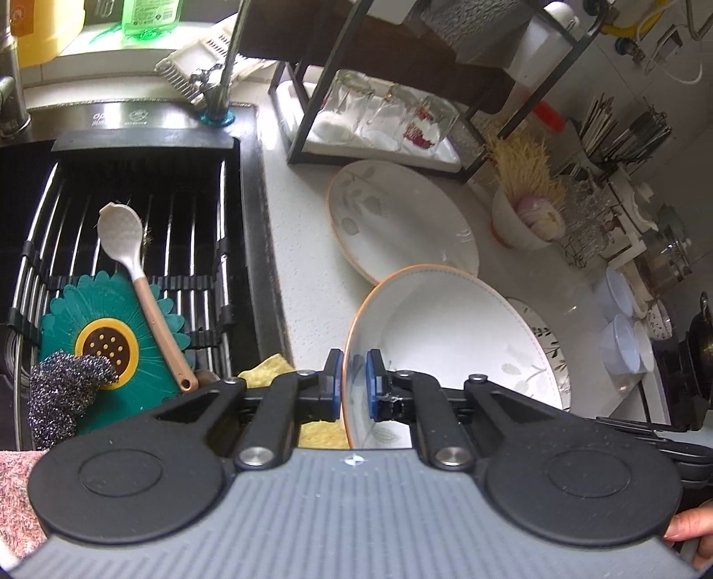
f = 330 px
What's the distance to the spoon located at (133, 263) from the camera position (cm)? 28.0 cm
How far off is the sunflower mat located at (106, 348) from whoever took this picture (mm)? 249 mm
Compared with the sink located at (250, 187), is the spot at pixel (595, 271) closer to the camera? no
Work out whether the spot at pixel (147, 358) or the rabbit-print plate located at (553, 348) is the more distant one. the rabbit-print plate located at (553, 348)
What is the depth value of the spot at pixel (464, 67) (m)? 0.369 m
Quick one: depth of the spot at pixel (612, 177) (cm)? 60.2 cm
